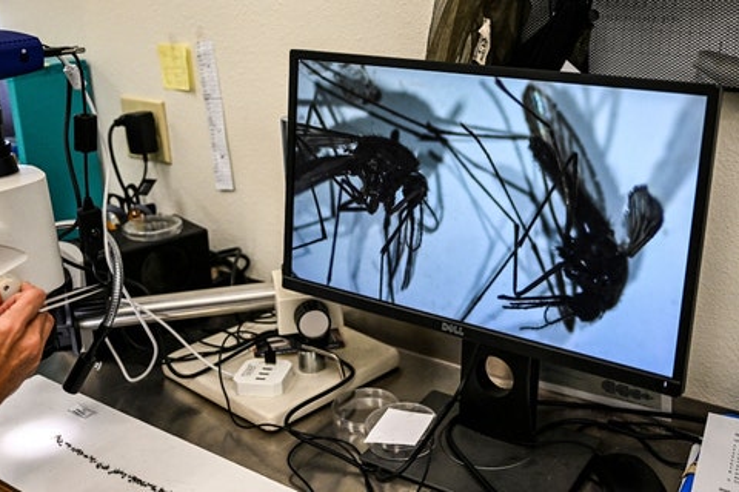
1. Tell which is farther away: the computer monitor or the white paper at (x=214, y=116).
The white paper.
2. Roughly how far is the white paper at (x=214, y=116) from the computer monitor at (x=504, y=214) in the actual scene?
0.63 m.
3. Is the small round container at (x=397, y=448) out past 3 m from the camera? Answer yes or no.
No.
4. what is distance of the surface at (x=728, y=212) to the camera
1.39 m.
5. Measure the small round container at (x=397, y=448) to the surface at (x=728, y=212), straight line.
0.44 m.
